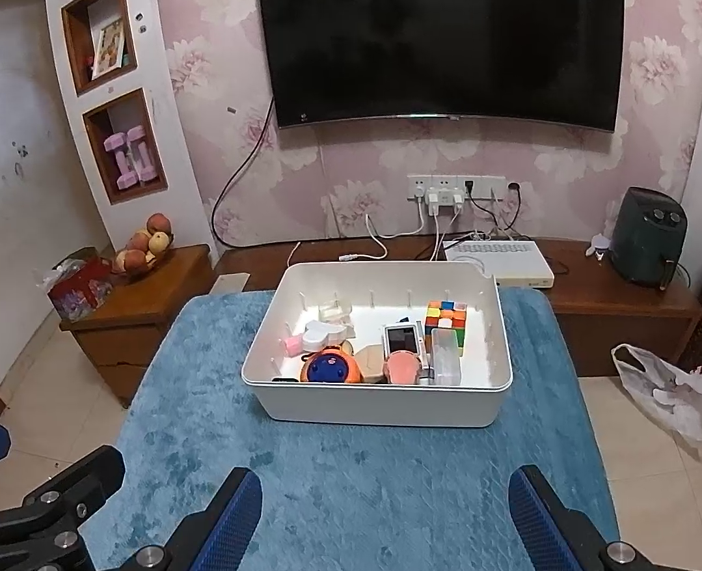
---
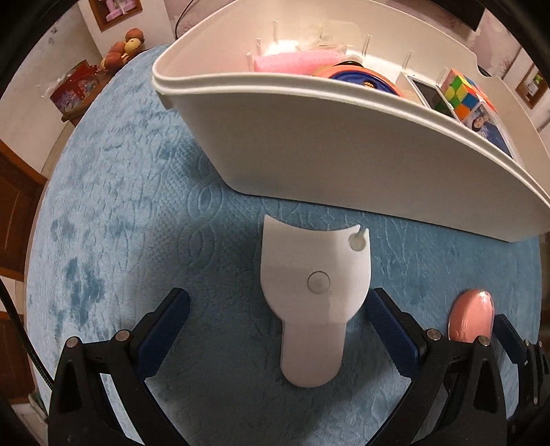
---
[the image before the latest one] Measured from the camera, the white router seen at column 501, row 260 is 1186 mm away.
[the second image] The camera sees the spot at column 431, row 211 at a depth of 96 mm.
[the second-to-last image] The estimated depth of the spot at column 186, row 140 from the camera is 1295 mm.
